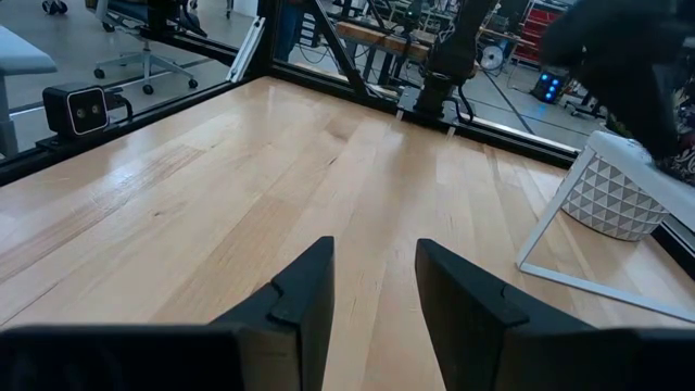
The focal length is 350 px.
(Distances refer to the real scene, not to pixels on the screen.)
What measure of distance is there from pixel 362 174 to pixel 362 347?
0.845 feet

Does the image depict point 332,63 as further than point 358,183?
Yes

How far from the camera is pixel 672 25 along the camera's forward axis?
0.676ft

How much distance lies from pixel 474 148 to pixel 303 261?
628 mm

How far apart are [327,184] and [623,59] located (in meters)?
0.29

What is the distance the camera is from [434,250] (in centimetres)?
9.5

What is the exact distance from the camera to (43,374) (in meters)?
0.04

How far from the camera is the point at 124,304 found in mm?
227

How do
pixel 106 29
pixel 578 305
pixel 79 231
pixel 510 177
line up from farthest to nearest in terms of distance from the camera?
pixel 106 29 > pixel 510 177 > pixel 578 305 > pixel 79 231

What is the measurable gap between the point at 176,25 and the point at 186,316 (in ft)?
2.37

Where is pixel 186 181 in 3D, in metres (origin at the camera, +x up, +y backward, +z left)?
(0.013, -0.358, 0.161)

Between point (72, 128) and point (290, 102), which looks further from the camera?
point (290, 102)

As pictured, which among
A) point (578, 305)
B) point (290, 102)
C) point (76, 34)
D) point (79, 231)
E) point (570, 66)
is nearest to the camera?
point (570, 66)

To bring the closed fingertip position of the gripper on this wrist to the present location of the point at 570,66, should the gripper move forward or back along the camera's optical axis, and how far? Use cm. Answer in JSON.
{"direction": "forward", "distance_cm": 13.8}

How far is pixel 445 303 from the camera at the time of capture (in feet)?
0.27

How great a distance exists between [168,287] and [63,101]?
22.7 centimetres

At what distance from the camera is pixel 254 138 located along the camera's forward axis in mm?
477

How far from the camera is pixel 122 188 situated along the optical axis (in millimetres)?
324

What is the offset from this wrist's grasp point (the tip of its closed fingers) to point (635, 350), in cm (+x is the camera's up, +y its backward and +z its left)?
(0.3, 7.4, -1.9)

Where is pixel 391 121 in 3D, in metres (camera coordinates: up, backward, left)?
(0.140, -0.677, -0.088)

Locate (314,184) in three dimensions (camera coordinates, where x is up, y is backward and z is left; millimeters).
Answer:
(12, -414, 36)

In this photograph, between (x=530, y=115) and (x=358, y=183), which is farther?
(x=530, y=115)

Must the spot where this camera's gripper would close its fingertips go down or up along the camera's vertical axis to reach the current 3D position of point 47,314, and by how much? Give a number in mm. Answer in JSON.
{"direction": "down", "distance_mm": 53}

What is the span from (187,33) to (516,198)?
0.74 m

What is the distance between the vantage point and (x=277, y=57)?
740 millimetres

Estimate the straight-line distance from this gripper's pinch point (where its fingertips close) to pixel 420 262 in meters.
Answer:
0.01

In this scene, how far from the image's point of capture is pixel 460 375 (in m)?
0.08
